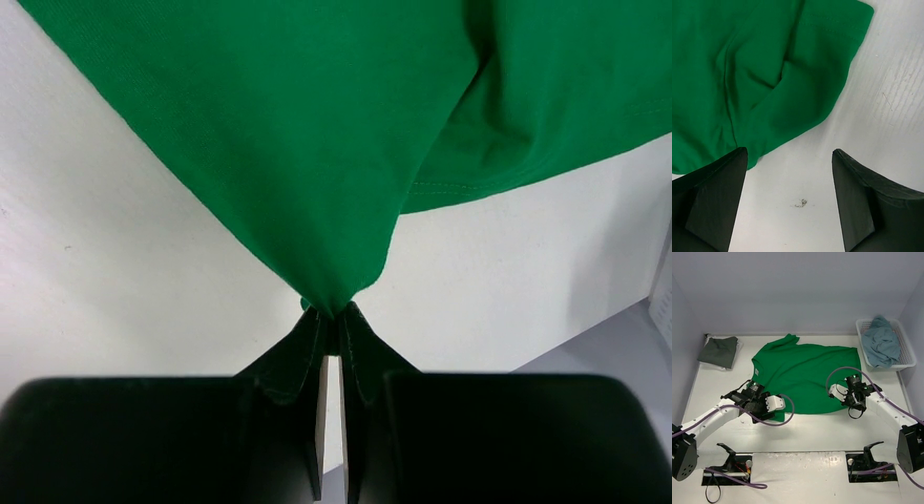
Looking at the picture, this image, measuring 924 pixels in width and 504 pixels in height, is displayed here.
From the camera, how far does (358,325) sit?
11.3 cm

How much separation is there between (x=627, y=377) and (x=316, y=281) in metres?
0.38

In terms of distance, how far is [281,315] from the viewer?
0.22m

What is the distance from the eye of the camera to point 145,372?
213 mm

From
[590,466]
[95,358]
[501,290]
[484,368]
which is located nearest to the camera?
[590,466]

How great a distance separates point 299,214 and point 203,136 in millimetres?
44

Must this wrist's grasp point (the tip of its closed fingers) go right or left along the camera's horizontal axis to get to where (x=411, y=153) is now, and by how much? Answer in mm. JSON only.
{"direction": "right", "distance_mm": 32}

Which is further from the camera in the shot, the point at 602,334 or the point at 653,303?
the point at 602,334

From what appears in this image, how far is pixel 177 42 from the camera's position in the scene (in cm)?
12.1

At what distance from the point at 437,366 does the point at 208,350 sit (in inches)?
7.04

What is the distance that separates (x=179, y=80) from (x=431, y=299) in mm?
187

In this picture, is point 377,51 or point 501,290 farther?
point 501,290

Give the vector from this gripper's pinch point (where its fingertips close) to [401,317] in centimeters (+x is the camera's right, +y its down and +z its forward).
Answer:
(4.3, 2.1, 10.8)

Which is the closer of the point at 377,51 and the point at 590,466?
the point at 590,466

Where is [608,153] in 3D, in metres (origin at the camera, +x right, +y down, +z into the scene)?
(0.140, -0.049, 0.207)

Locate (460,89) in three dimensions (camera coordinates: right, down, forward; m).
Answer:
(0.048, -0.061, 0.155)

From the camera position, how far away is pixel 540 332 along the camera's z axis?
0.34 meters

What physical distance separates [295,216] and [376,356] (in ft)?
0.26

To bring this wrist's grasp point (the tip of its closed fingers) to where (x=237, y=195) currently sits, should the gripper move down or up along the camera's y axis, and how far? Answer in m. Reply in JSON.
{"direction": "up", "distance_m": 0.041}

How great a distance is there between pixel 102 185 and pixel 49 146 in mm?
19

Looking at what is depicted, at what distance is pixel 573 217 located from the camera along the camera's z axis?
9.87 inches

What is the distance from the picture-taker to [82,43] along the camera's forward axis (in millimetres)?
114

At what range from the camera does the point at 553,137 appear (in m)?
0.18

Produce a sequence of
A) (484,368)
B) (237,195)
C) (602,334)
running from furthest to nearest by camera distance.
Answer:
(602,334) > (484,368) > (237,195)

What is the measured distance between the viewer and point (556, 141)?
0.18m

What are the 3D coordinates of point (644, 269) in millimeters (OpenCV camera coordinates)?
(250, 15, 328)

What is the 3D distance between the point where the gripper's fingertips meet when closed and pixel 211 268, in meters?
0.07
